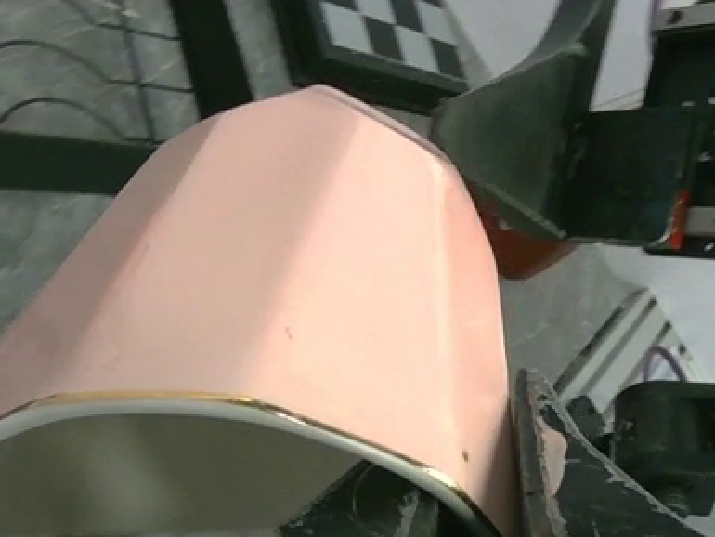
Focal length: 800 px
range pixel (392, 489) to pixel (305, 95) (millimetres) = 83
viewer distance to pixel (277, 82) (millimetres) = 580
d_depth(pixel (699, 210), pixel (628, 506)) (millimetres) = 170
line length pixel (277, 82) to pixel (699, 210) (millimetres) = 384
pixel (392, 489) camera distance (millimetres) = 93
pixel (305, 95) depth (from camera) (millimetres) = 151
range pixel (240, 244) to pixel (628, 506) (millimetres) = 64
